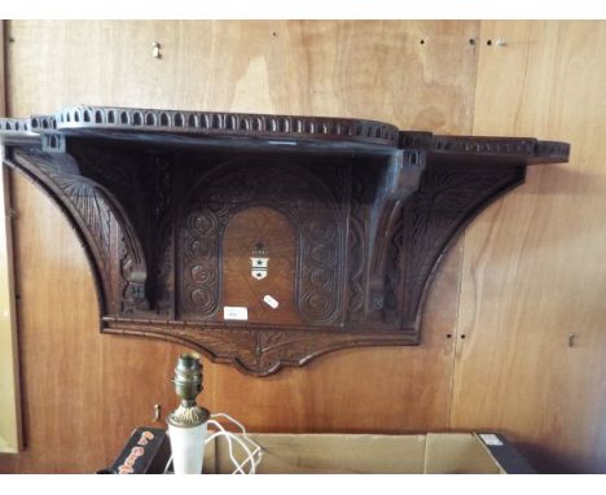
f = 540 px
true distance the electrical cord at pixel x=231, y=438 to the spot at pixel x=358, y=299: 30.2 centimeters
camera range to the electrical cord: 87.5 centimeters
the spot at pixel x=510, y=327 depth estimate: 89.9 centimeters
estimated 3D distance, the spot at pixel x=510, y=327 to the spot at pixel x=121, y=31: 78.1 centimeters
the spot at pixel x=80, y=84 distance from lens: 85.1 centimeters
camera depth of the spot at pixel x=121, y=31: 84.3 centimeters
